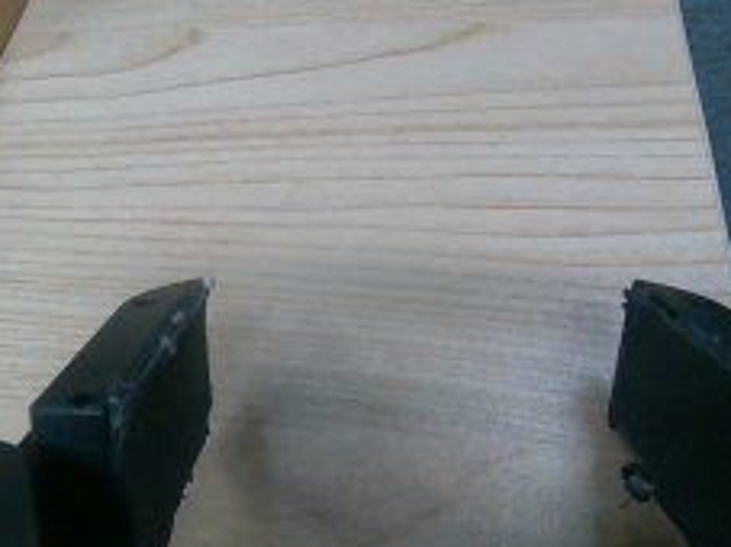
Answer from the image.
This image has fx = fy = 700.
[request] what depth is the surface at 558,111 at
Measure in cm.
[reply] approx. 14 centimeters
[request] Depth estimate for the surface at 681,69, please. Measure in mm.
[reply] approx. 146 millimeters
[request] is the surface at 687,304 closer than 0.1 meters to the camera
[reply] yes
